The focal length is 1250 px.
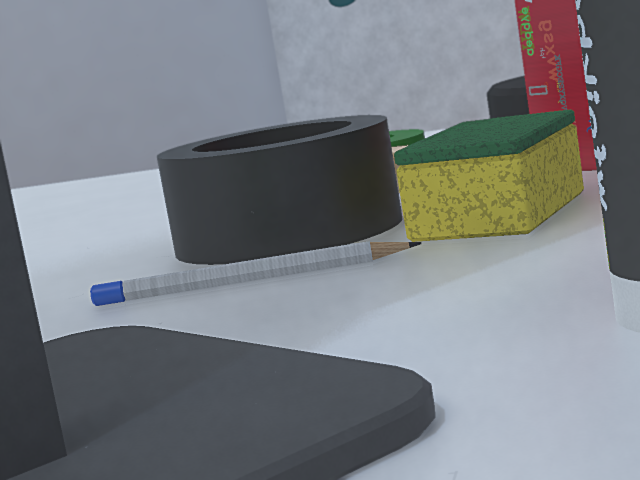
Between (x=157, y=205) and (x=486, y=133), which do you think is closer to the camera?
(x=486, y=133)

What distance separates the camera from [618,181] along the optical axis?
1.124ft

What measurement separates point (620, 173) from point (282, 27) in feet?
14.411

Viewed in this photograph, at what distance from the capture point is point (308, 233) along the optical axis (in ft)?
1.779

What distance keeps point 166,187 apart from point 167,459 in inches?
11.90

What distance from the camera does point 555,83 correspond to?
639 mm

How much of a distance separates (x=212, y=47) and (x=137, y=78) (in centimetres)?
45.1

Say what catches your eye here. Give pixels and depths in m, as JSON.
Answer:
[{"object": "pencil", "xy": [244, 271], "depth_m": 0.502}, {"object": "sponge", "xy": [489, 176], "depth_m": 0.507}]

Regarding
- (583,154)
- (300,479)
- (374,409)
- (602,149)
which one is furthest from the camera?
(583,154)

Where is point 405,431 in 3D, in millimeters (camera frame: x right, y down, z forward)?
(20, 44, 289)

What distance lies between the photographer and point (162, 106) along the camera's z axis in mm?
4077

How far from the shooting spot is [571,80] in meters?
0.631

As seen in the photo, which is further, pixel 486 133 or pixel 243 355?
pixel 486 133

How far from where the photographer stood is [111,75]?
3.861 meters

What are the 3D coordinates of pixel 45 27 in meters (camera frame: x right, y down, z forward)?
(-0.791, -0.612, 3.615)

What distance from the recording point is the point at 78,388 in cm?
35.1

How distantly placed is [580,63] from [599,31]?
296 mm

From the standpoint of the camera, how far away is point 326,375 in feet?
1.062
